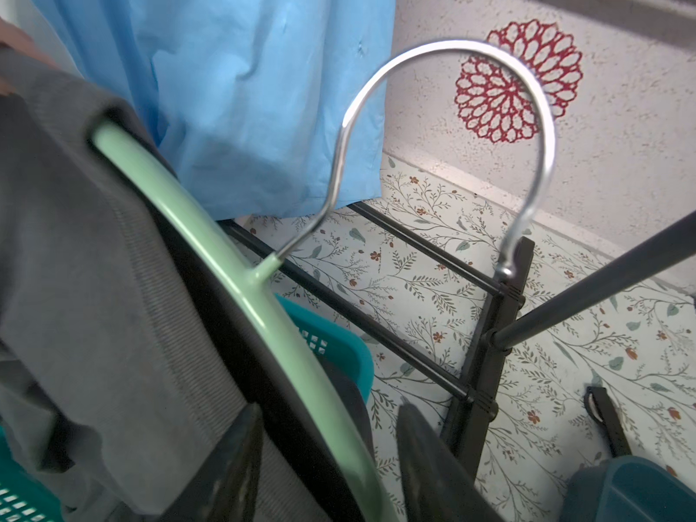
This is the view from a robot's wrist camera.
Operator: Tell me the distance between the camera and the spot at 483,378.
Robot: 0.358 m
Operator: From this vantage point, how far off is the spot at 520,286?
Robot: 0.440 m
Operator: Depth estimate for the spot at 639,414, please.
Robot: 0.407 m
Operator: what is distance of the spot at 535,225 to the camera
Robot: 0.562 m
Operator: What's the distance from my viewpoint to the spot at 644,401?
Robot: 0.417 m
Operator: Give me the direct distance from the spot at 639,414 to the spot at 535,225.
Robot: 0.294 m
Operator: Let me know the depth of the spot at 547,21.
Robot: 0.407 m
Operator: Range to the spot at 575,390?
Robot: 0.409 m
